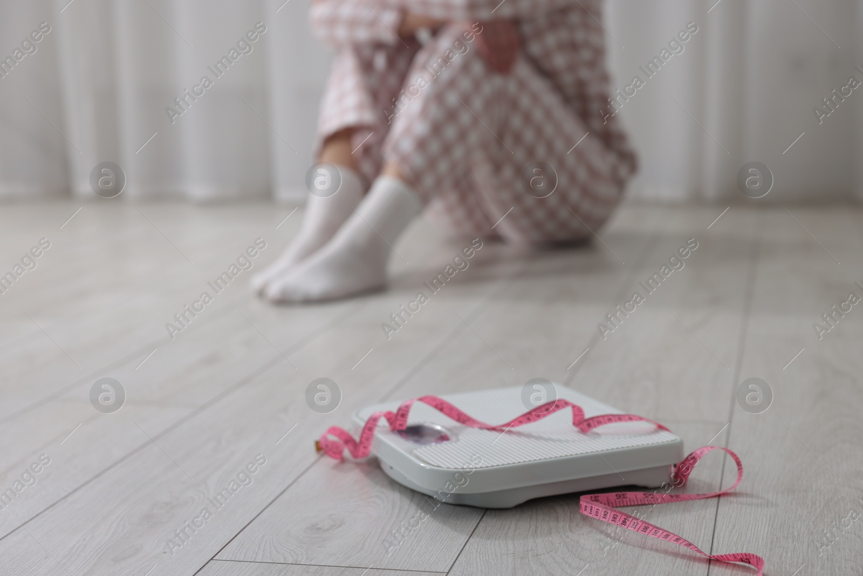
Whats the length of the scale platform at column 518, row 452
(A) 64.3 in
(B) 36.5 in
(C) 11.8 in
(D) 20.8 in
(C)
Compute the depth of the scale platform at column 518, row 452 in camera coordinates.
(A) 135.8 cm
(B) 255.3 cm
(A)
